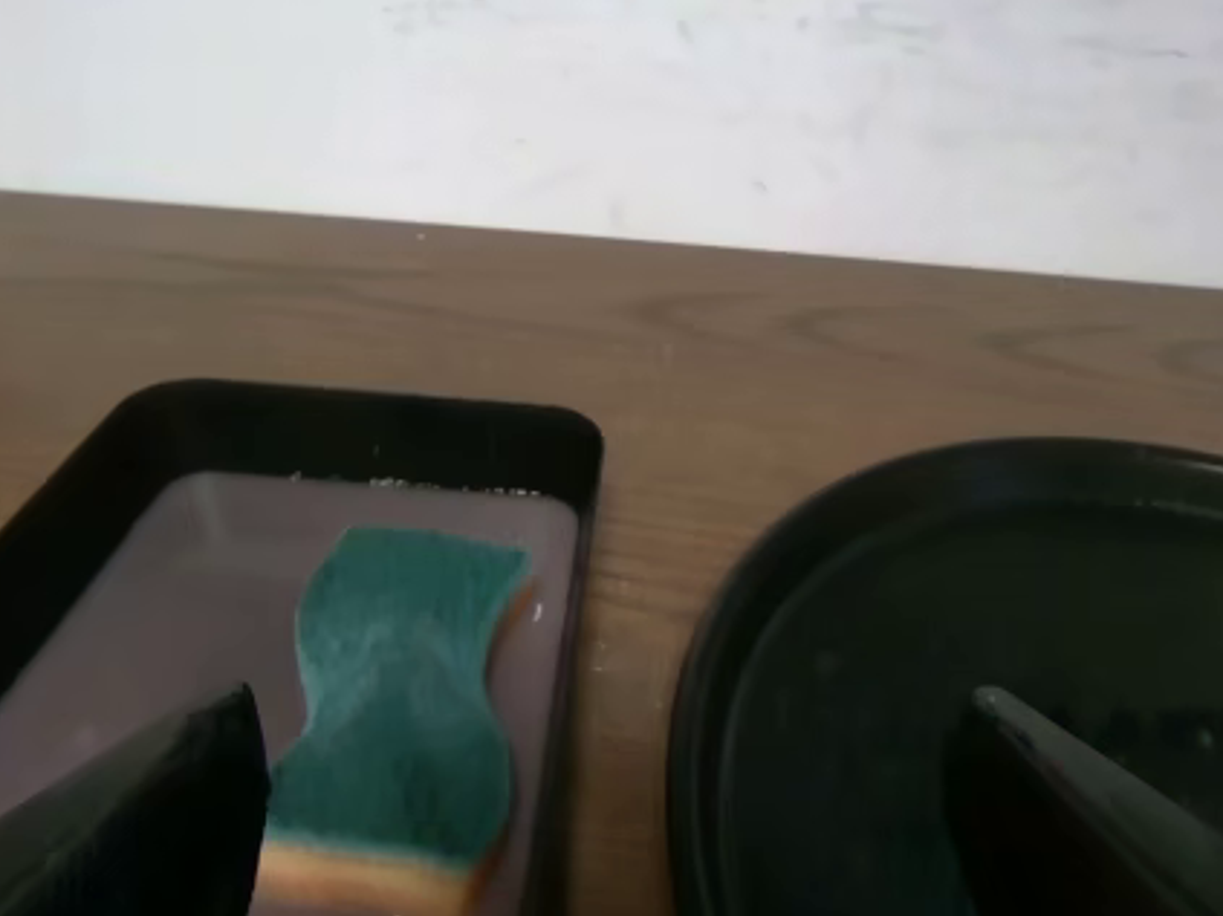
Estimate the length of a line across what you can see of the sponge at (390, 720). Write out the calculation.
Physical span ≈ 5.6 cm
Edge pixels: (309, 708), (503, 738)
Apparent span = √((503 - 309)² + (738 - 708)²) = 196 px
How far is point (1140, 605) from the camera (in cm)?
34.3
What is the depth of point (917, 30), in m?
0.524
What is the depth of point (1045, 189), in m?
0.563
